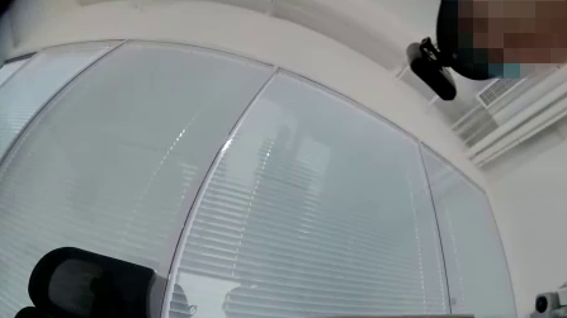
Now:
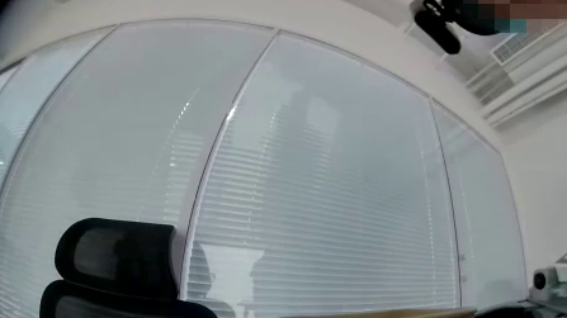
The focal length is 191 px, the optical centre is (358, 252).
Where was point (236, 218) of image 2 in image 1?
[221, 256]
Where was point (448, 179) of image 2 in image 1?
[436, 219]
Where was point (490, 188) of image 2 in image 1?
[476, 226]
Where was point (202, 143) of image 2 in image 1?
[193, 173]
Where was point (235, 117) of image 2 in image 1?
[229, 149]
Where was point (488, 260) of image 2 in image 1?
[478, 298]
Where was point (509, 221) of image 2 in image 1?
[495, 257]
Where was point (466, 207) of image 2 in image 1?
[454, 246]
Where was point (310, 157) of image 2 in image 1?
[301, 196]
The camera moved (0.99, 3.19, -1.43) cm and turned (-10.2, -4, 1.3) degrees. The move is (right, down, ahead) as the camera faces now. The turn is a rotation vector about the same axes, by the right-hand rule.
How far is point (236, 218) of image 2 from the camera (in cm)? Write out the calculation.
Same point in image 1: (221, 256)
Lens distortion: too large to triangulate
Depth by eye: about 48.1 cm
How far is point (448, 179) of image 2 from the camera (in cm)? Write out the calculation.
Same point in image 1: (436, 219)
Lens distortion: too large to triangulate
Depth by eye: about 94.5 cm
